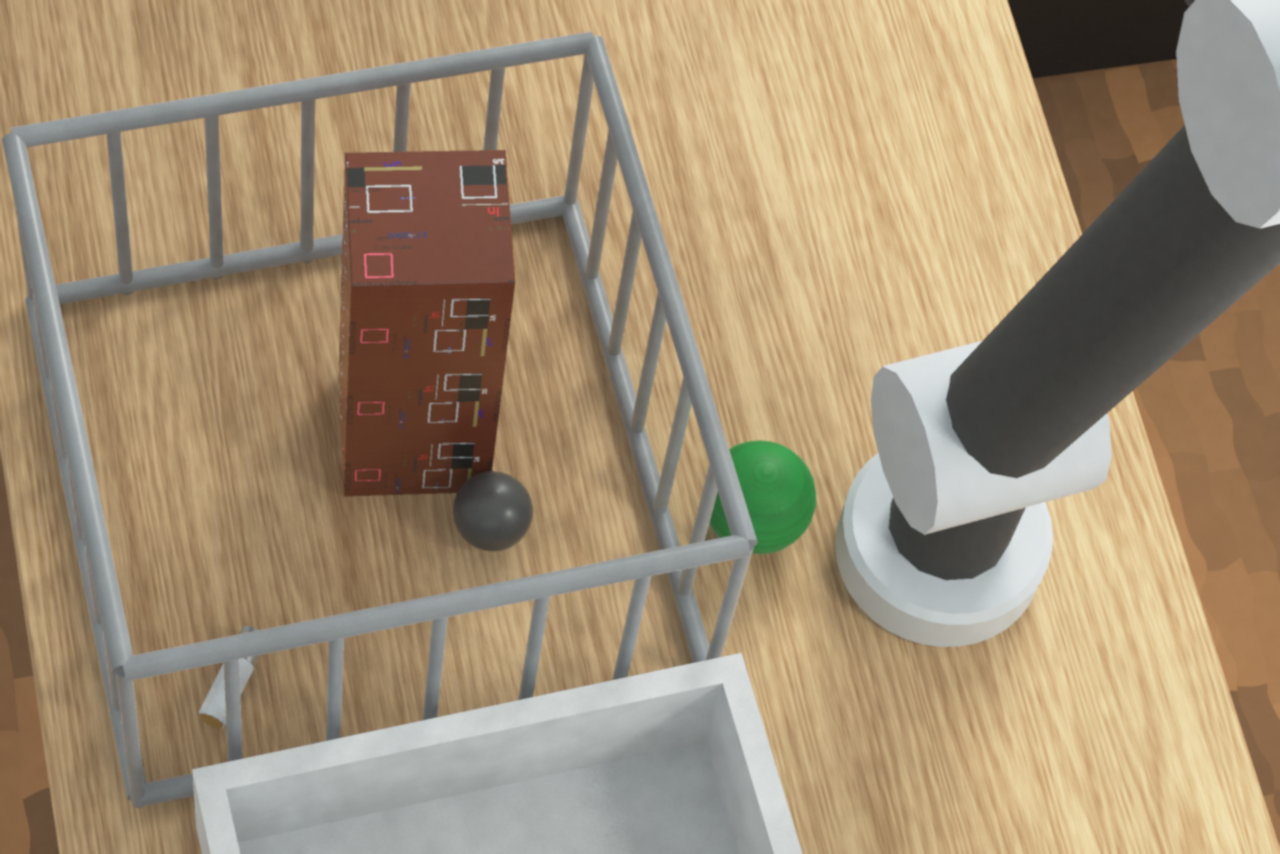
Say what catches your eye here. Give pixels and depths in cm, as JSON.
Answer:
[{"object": "ball", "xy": [770, 494], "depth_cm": 158.4}]

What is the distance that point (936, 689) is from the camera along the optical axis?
1.604m

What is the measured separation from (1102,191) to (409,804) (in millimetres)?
1412

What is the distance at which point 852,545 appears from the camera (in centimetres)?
159.9

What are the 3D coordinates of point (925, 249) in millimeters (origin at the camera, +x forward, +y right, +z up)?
(1721, 151, 94)

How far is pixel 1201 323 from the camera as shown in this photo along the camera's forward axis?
125.9 centimetres

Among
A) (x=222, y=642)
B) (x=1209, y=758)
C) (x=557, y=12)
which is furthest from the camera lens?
(x=557, y=12)

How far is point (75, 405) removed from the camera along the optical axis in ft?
4.758

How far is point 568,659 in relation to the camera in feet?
5.225

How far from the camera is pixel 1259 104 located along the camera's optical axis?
1.056m

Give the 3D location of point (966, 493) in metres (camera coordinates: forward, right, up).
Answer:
(1.479, 0.149, -0.030)

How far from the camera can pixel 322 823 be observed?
60.50 inches

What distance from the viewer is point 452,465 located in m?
1.600

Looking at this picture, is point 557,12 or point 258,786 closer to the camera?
point 258,786

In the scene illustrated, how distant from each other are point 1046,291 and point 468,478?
39.2cm

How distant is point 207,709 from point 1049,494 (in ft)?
1.349

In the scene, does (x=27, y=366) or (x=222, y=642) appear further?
(x=27, y=366)

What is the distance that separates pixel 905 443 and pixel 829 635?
14.9 cm
